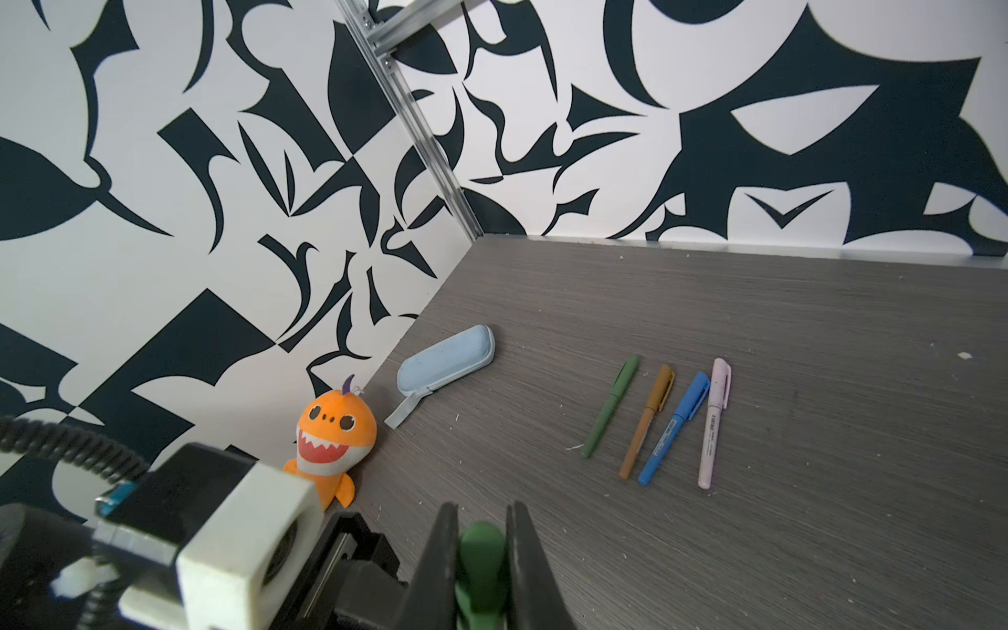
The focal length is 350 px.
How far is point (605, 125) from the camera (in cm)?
51.6
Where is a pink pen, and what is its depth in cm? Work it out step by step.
Location: (722, 370)
Edge pixels: (703, 488), (723, 360)
Span in the image = sqrt((723 - 703)^2 + (488 - 360)^2) = 130 px
Real span: about 13.5 cm
Depth = focal length * real span / span in the image = 350 * 13.5 / 130 = 36.3 cm
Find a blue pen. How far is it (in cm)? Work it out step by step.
Location: (698, 390)
Edge pixels: (641, 484), (707, 376)
Span in the image = sqrt((707 - 641)^2 + (484 - 376)^2) = 127 px
Real span: about 13.7 cm
Depth = focal length * real span / span in the image = 350 * 13.7 / 127 = 37.8 cm
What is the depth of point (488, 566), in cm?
7.5
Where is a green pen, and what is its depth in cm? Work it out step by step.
Location: (628, 368)
Edge pixels: (584, 458), (635, 355)
Span in the image = sqrt((635 - 584)^2 + (458 - 355)^2) = 115 px
Real span: about 14.1 cm
Depth = focal length * real span / span in the image = 350 * 14.1 / 115 = 42.9 cm
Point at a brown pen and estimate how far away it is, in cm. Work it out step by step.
Location: (667, 377)
Edge pixels: (624, 479), (670, 368)
Span in the image = sqrt((670 - 624)^2 + (479 - 368)^2) = 120 px
Real span: about 13.5 cm
Depth = focal length * real span / span in the image = 350 * 13.5 / 120 = 39.4 cm
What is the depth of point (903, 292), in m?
0.369
